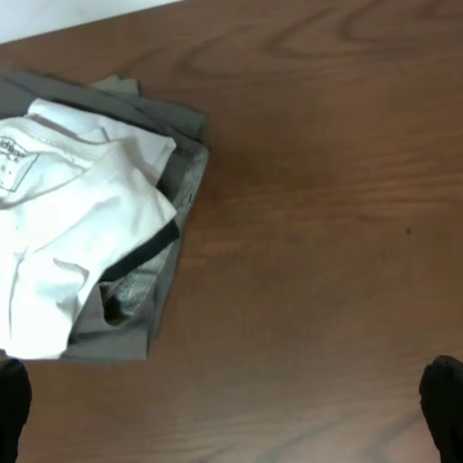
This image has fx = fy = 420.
The gripper tips — how far from the white cloth at pixel [36, 206] in inches? Tell me briefly.
My estimate: 10.8 inches.
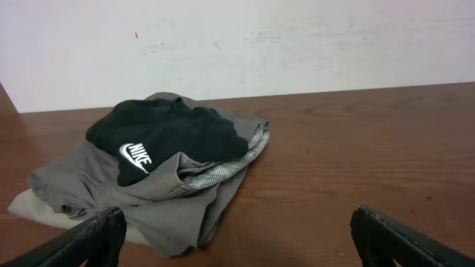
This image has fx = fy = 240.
The gripper tips — how far from the white cloth at pixel [28, 207] in inches? Tell me briefly.
My estimate: 13.4 inches.
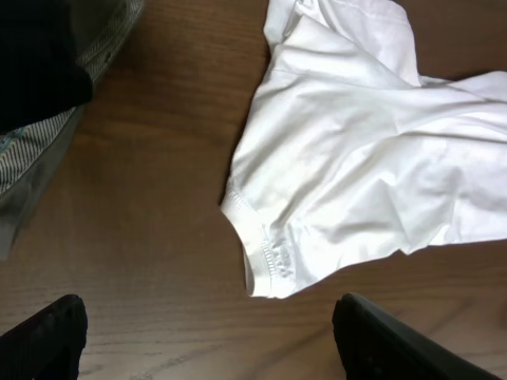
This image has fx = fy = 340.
The gripper tips — how far from the white cloth at pixel [391, 157] in inches? Tell me briefly.
My estimate: 14.0 inches.
